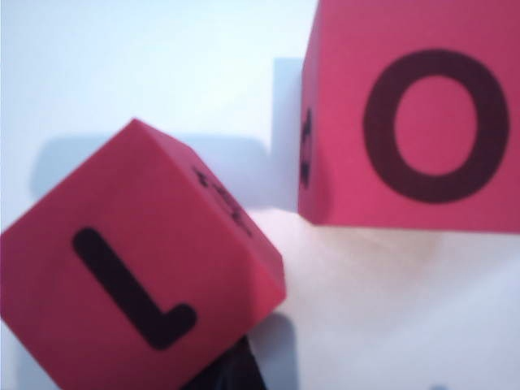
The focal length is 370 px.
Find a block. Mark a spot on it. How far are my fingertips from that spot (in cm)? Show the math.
Where the fingertips would meet: pixel (230, 343), depth ≈ 9.5 cm
Block: pixel (138, 271), depth ≈ 7.7 cm
Ahead = object depth − fingertip depth = 7.7 − 9.5 = -1.8 cm
Right of the fingertips ≈ -1.8 cm
Down from the fingertips ≈ -2.2 cm
Total distance = √(ahead² + right² + down²) = √((-1.8)² + (-1.8)² + (-2.2)²) = 3.4 cm
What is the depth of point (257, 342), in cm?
12.8
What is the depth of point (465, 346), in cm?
12.6
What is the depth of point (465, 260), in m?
0.13
